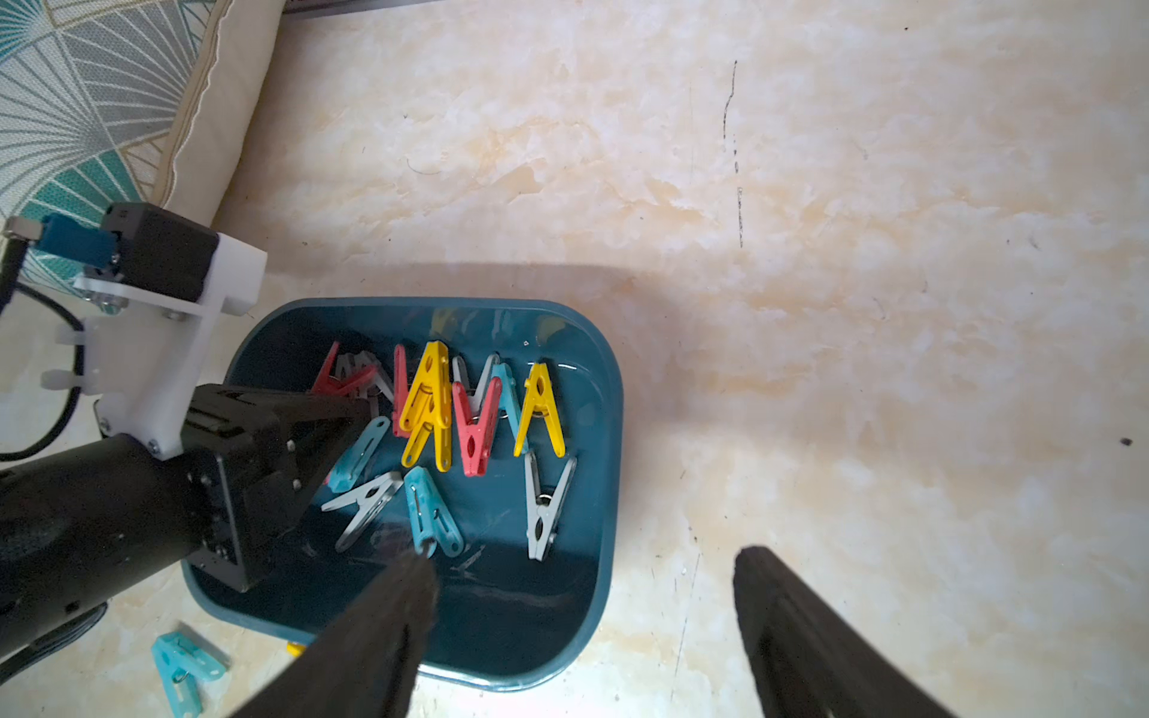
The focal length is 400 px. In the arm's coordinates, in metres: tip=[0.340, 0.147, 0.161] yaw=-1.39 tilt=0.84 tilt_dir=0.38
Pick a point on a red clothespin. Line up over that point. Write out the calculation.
Red clothespin: at (476, 435)
Where the gripper would land: (633, 542)
Gap right in the image ≈ -0.088 m
Gap up in the image ≈ 0.055 m
Image right, in the arm's axes = (cos(yaw), sin(yaw)) = (cos(-1.39), sin(-1.39)) = (0.180, -0.984)
Image up, in the arm's axes = (-sin(yaw), cos(yaw)) = (0.984, 0.180)
Move = gap right × image right + gap up × image up = -0.088 × (0.180, -0.984) + 0.055 × (0.984, 0.180) = (0.038, 0.096) m
New position = tip + move = (0.340, 0.147) + (0.038, 0.096) = (0.378, 0.243) m
Distance to move = √(0.038² + 0.096²) = 0.103 m
Lined up before moving (within 0.02 m)? 0.103 ≥ 0.02, so no
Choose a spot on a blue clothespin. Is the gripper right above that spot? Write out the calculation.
Blue clothespin: at (432, 525)
Where the gripper would land: (633, 542)
Gap right in the image ≈ -0.117 m
Gap up in the image ≈ 0.008 m
Image right, in the arm's axes = (cos(yaw), sin(yaw)) = (cos(-1.39), sin(-1.39)) = (0.180, -0.984)
Image up, in the arm's axes = (-sin(yaw), cos(yaw)) = (0.984, 0.180)
Move = gap right × image right + gap up × image up = -0.117 × (0.180, -0.984) + 0.008 × (0.984, 0.180) = (-0.013, 0.117) m
New position = tip + move = (0.340, 0.147) + (-0.013, 0.117) = (0.327, 0.264) m
Distance to move = √((-0.013)² + 0.117²) = 0.118 m
Lined up (within 0.02 m)? 0.118 ≥ 0.02, so no
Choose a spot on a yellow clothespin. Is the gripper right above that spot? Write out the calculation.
Yellow clothespin: at (540, 397)
Where the gripper would land: (633, 542)
Gap right in the image ≈ -0.052 m
Gap up in the image ≈ 0.078 m
Image right, in the arm's axes = (cos(yaw), sin(yaw)) = (cos(-1.39), sin(-1.39)) = (0.180, -0.984)
Image up, in the arm's axes = (-sin(yaw), cos(yaw)) = (0.984, 0.180)
Move = gap right × image right + gap up × image up = -0.052 × (0.180, -0.984) + 0.078 × (0.984, 0.180) = (0.067, 0.065) m
New position = tip + move = (0.340, 0.147) + (0.067, 0.065) = (0.407, 0.212) m
Distance to move = √(0.067² + 0.065²) = 0.093 m
Lined up (within 0.02 m)? 0.093 ≥ 0.02, so no
